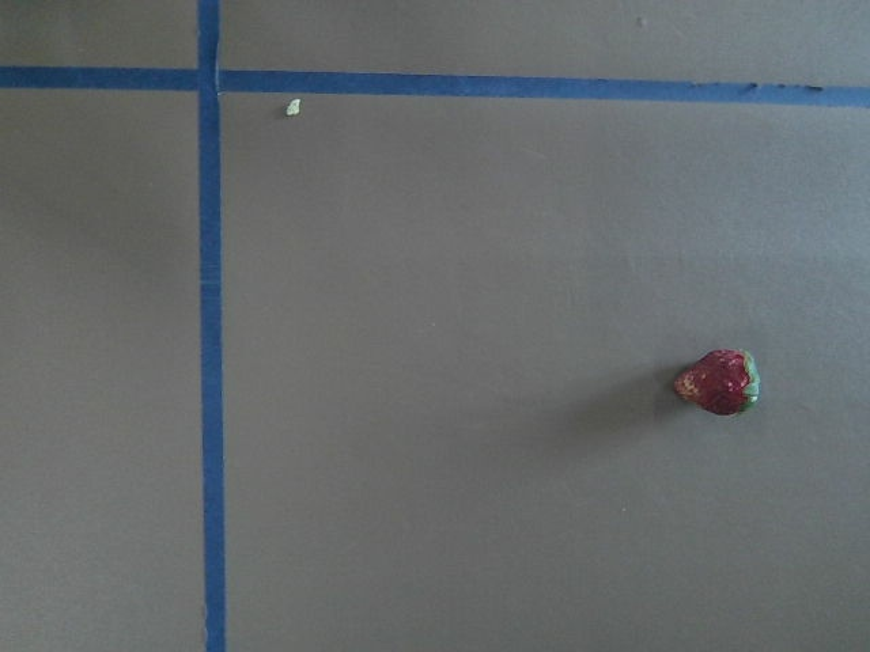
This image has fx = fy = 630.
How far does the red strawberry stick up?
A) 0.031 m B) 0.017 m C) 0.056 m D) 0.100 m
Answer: A
